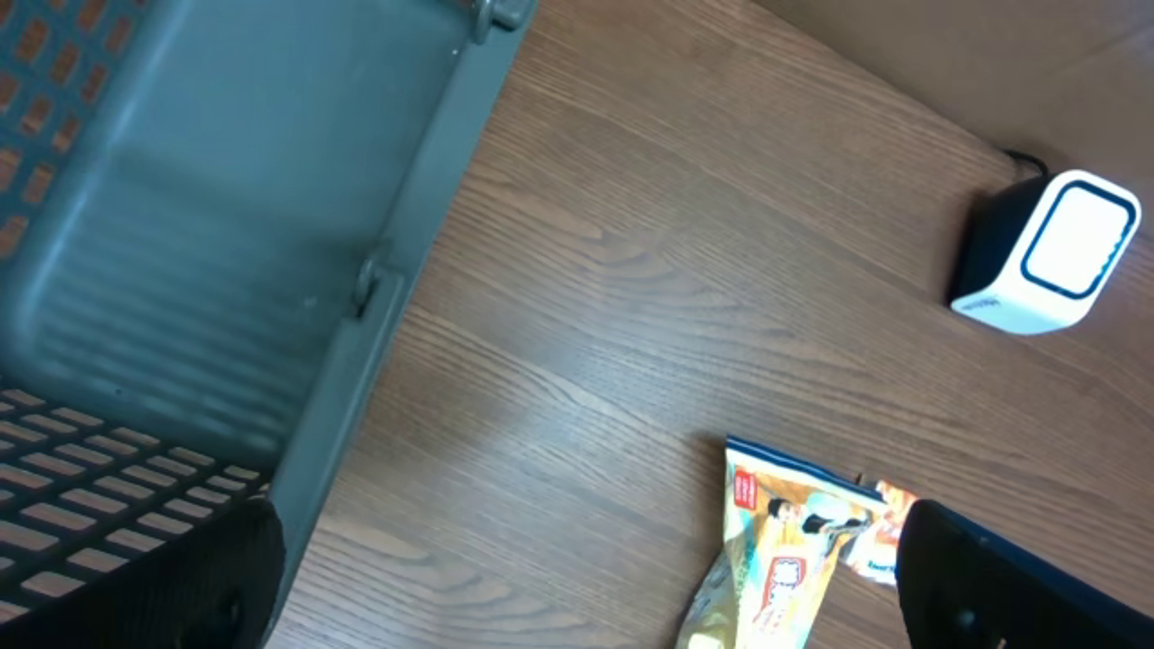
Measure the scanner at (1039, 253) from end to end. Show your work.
Real size ≈ 14.0 cm
Opposite edges: (1002, 328), (1081, 170)
Apparent size = √((1081 - 1002)² + (328 - 170)²) = 177 px
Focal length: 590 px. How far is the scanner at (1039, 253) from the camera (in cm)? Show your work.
Depth = focal length × real size / apparent size = 590 × 14.0 / 177 = 46.7 cm
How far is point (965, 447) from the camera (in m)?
0.525
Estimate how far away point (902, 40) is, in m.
0.500
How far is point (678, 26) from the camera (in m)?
0.508
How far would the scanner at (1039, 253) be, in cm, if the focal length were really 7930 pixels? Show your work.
Depth = focal length × real size / apparent size = 7930 × 14.0 / 177 = 627.2 cm
